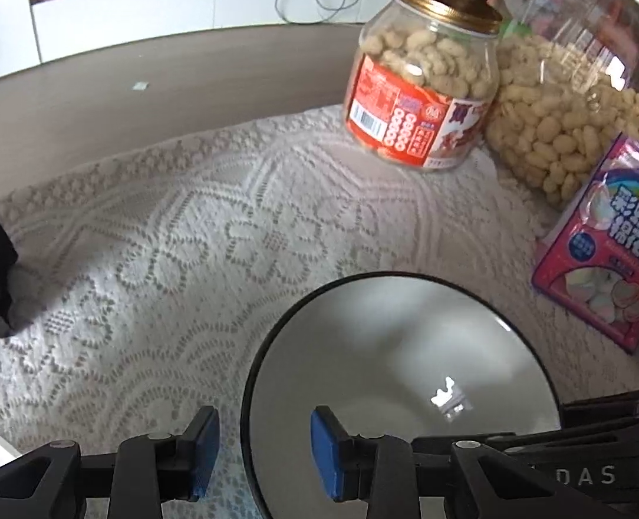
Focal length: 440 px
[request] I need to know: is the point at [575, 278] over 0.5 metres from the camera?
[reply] no
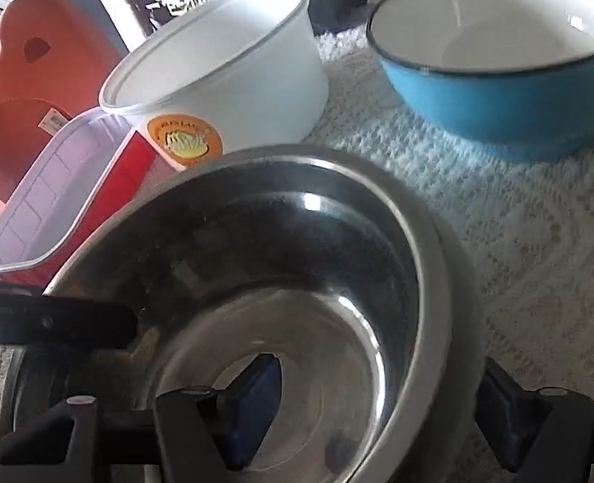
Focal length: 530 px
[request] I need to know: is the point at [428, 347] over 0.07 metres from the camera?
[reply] yes
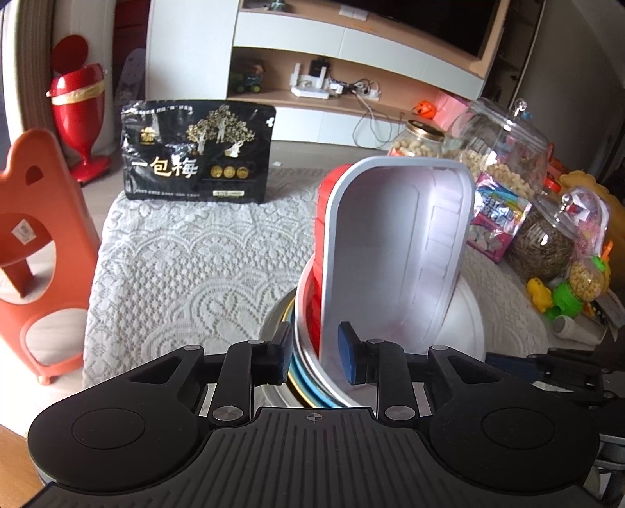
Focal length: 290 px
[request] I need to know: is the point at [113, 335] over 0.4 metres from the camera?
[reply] no
